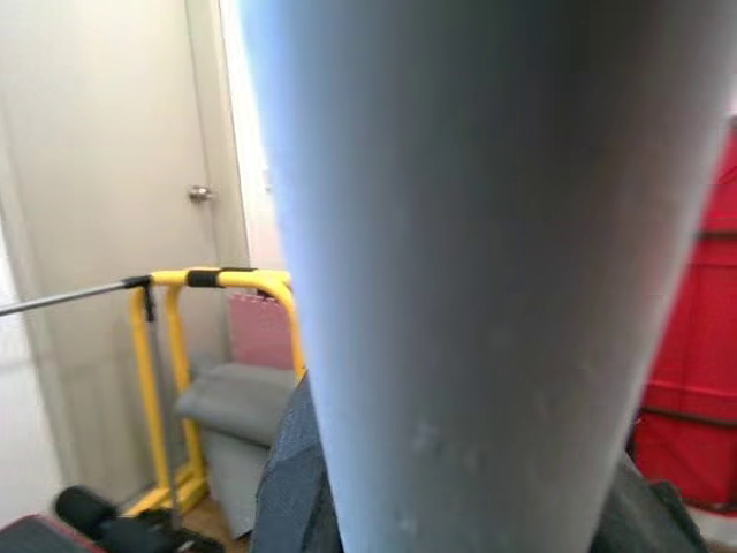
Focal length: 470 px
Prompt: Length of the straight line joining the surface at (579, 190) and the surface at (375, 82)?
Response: 2.0 cm

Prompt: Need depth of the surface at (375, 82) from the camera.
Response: 4.1 cm

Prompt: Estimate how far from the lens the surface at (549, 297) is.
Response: 4.4 cm

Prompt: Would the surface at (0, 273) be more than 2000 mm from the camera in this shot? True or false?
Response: false

